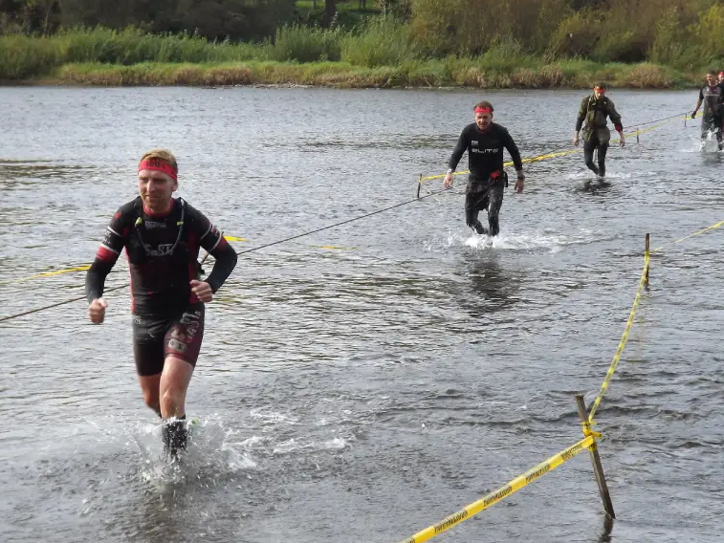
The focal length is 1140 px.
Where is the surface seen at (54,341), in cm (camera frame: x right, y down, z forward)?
(-276, 63, 1020)

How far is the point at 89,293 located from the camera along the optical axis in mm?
6650

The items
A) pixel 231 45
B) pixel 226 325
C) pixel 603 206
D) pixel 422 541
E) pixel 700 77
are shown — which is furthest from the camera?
pixel 231 45

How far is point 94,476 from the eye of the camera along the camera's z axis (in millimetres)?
7031

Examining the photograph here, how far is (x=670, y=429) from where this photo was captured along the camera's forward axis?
776 cm

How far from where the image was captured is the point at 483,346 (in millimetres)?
9890

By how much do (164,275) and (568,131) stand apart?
95.2 feet

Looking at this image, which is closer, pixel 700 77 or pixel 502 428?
pixel 502 428

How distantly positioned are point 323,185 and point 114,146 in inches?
422

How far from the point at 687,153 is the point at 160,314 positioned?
2284cm

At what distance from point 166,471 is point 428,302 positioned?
5.06 m

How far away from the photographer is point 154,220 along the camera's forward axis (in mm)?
6684

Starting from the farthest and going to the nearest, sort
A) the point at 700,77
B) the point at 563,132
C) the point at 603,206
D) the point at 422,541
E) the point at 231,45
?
the point at 231,45
the point at 700,77
the point at 563,132
the point at 603,206
the point at 422,541

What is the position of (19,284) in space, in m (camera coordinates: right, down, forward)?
(-3.78, 0.14, 12.55)

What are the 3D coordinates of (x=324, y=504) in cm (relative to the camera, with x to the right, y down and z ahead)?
(-22, 135, 661)

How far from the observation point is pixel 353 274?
13.1 metres

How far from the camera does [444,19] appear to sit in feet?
207

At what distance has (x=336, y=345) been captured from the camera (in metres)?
9.95

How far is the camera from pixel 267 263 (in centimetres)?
1396

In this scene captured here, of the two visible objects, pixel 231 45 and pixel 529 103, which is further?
pixel 231 45

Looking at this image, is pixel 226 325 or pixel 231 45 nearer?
pixel 226 325

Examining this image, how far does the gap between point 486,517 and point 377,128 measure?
100 feet

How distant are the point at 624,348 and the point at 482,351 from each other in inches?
47.8
